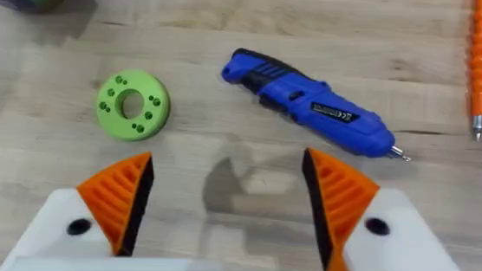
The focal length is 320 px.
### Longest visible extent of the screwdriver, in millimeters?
226

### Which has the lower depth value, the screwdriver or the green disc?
screwdriver

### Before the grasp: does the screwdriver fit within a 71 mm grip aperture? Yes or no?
yes

